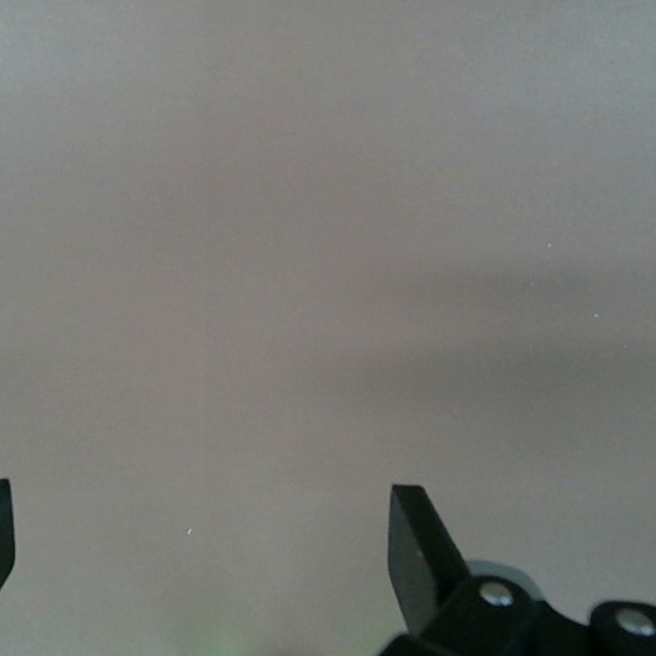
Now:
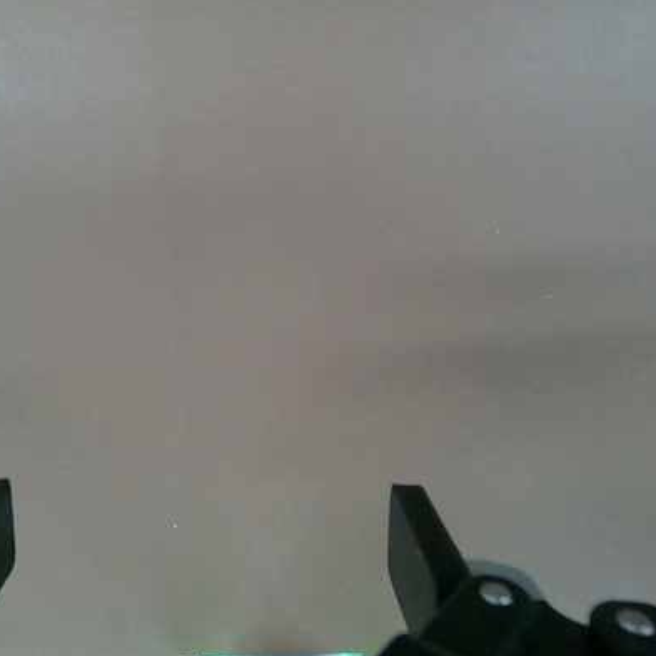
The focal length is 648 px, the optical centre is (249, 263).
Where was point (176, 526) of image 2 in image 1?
[190, 533]
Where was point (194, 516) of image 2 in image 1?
[210, 524]
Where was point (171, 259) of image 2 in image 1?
[205, 253]
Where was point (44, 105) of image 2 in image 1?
[82, 82]
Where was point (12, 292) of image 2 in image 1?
[34, 279]
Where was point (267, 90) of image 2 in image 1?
[321, 81]
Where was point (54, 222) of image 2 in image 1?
[84, 207]
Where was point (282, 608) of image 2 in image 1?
[295, 624]
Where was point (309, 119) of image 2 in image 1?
[363, 114]
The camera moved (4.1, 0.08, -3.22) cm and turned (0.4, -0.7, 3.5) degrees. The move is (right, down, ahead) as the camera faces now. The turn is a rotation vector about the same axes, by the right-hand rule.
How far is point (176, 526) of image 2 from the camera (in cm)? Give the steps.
Same point in image 1: (190, 533)
Lens distortion: small
Corrected for the turn = (190, 533) rotated by (-0.4, 0.7, -3.5) degrees = (215, 541)
Parallax in x = 215 - 176 = 39 px
Pixels from centre = 215 - 249 = -34 px
Depth = (focal length * move right - pixels from centre * move ahead) / parallax = (648 * 4.1 - (-34) * (-3.22)) / 39 = (2656.8 - 109.48) / 39 = 2547.32 / 39 = 65.3 cm
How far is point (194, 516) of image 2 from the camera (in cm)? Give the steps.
Same point in image 1: (210, 524)
Lens distortion: small
Corrected for the turn = (210, 524) rotated by (-0.4, 0.7, -3.5) degrees = (234, 531)
Parallax in x = 234 - 194 = 40 px
Pixels from centre = 234 - 249 = -15 px
Depth = (focal length * move right - pixels from centre * move ahead) / parallax = (648 * 4.1 - (-15) * (-3.22)) / 40 = (2656.8 - 48.3) / 40 = 2608.5 / 40 = 65.2 cm
